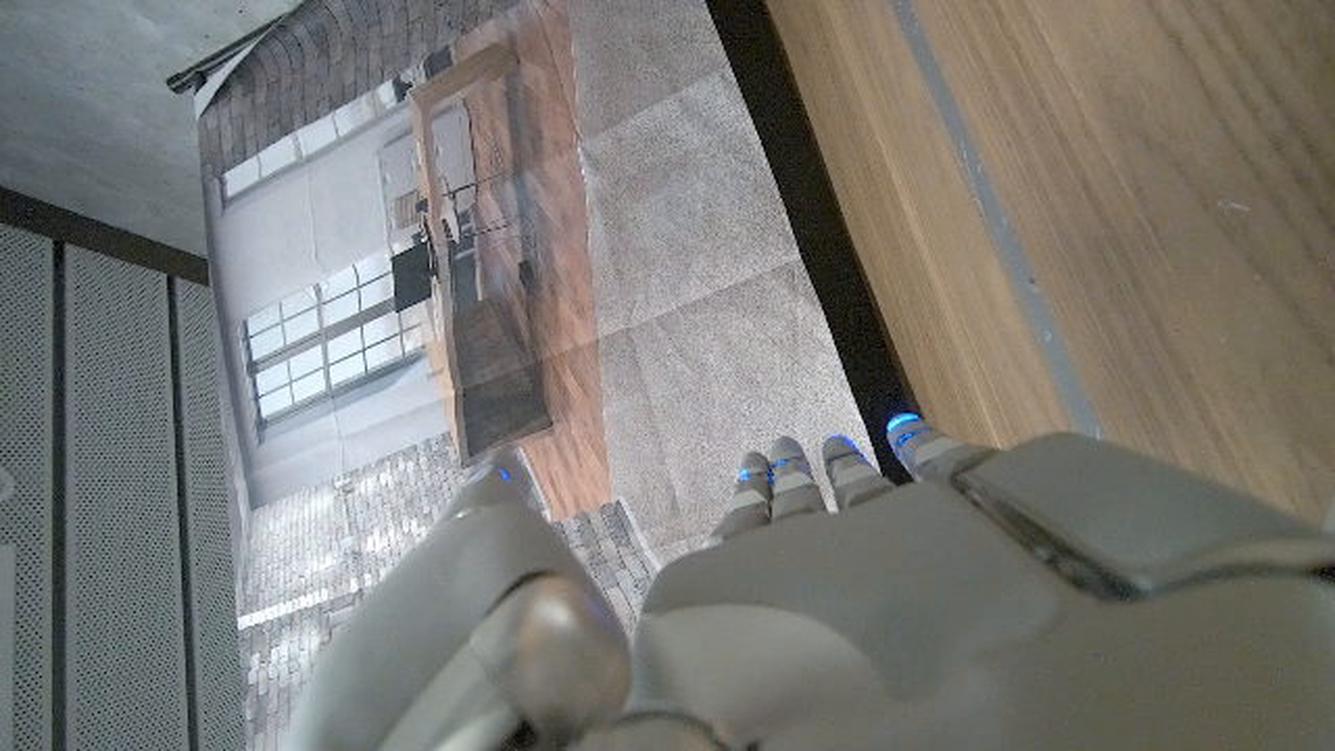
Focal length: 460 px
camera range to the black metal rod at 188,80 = 78.0cm
